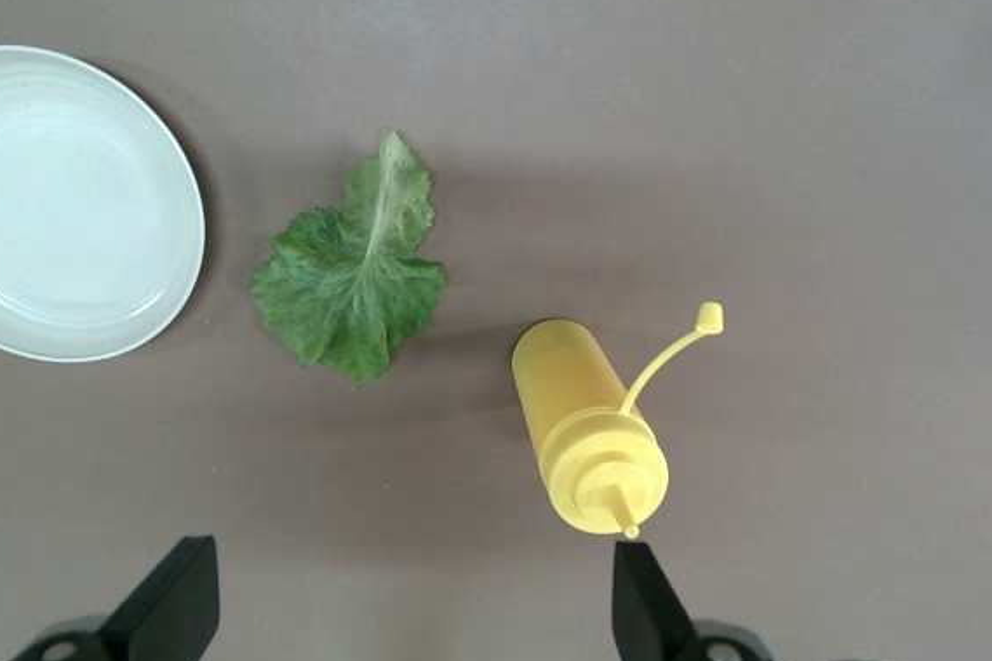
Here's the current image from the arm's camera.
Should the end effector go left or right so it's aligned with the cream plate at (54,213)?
Left.
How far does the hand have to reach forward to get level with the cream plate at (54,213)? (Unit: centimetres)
28.8 centimetres.
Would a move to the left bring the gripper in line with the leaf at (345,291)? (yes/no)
Yes.
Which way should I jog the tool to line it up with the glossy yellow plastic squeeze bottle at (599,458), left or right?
Right.
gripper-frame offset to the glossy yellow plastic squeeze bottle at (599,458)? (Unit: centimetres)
7.7 centimetres right; 3.1 centimetres down; 16.4 centimetres forward.
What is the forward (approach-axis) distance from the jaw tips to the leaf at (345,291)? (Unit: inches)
11.6 inches.
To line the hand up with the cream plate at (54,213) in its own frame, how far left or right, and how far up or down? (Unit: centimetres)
25.6 centimetres left; 9.2 centimetres up.
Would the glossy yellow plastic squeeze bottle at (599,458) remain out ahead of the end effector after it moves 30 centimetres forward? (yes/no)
No.
